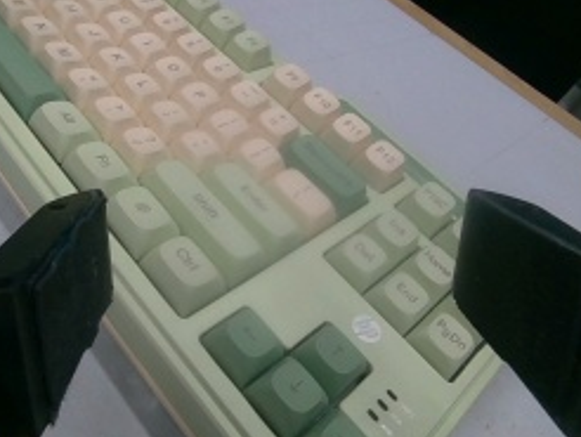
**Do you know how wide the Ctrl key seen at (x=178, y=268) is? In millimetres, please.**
Roughly 17 millimetres.

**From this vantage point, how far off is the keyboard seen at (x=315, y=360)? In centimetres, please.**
Roughly 14.7 centimetres.

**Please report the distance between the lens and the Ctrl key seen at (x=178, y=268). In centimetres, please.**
Roughly 15.3 centimetres.

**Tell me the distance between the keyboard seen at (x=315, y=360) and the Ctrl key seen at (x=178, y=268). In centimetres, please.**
Roughly 4.8 centimetres.

